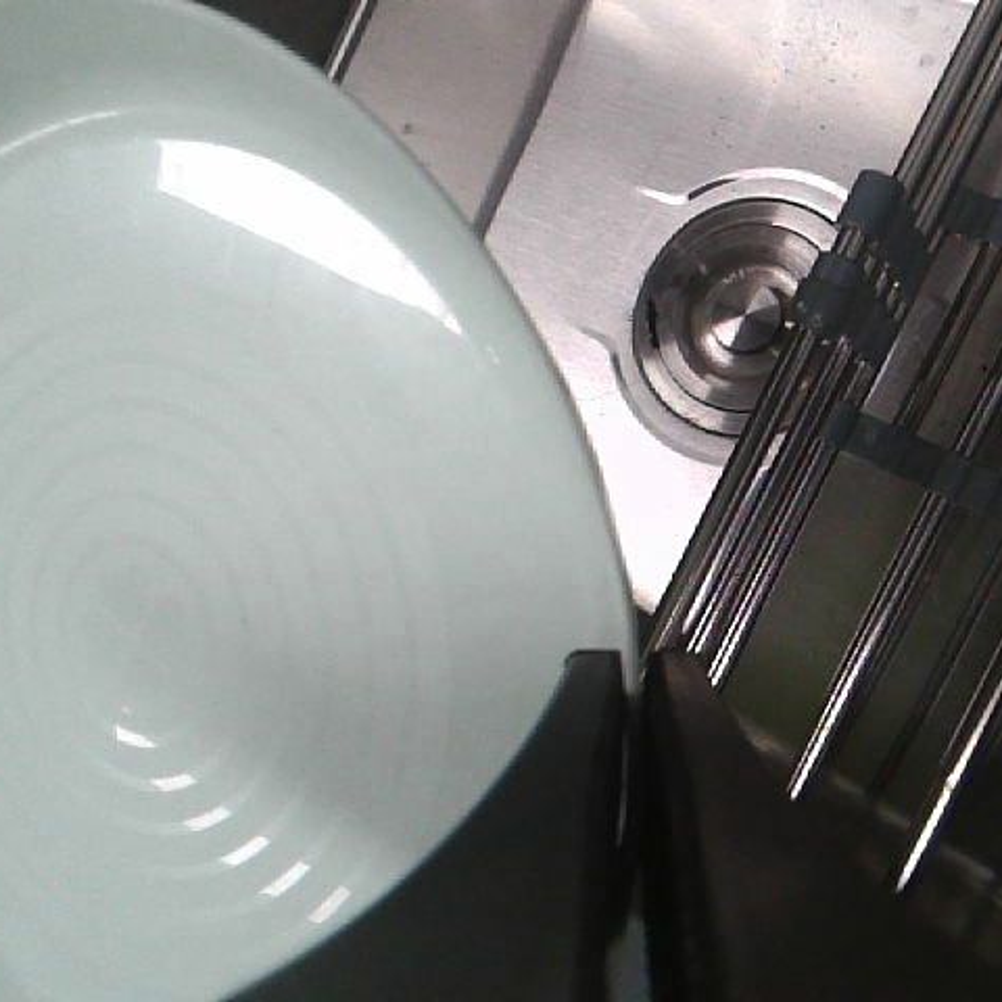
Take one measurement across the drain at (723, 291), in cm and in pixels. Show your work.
Actual span ~ 12.1 cm
Edges: (659, 433), (765, 199)
Span in pixels = sqrt((765 - 659)**2 + (433 - 199)**2) = 257 px
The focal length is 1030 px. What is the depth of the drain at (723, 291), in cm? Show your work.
Distance = focal length * actual span / span in pixels = 1030 * 12.1 / 257 = 48.5 cm
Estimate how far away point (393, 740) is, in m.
0.137
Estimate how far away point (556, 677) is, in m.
0.129
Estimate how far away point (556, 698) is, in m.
0.102
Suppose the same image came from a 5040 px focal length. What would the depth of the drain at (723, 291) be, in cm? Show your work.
Distance = focal length * actual span / span in pixels = 5040 * 12.1 / 257 = 237.3 cm
